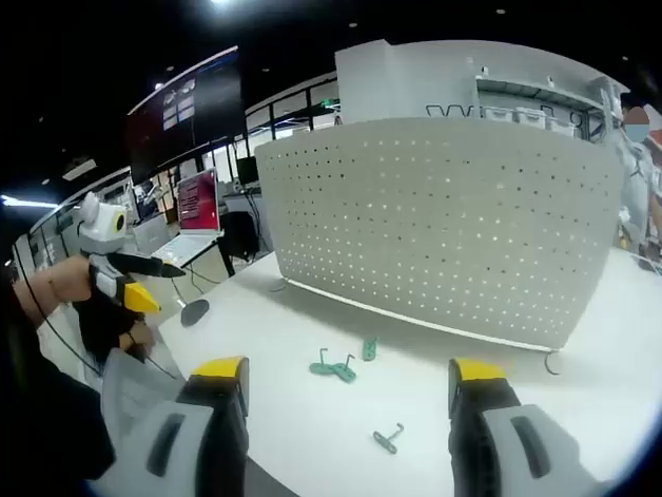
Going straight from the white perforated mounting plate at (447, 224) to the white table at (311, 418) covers 355 millimeters.
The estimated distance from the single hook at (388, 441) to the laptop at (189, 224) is 1001 millimeters.
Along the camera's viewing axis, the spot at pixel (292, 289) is 585 millimeters out.
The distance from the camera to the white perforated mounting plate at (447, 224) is 298 millimeters.
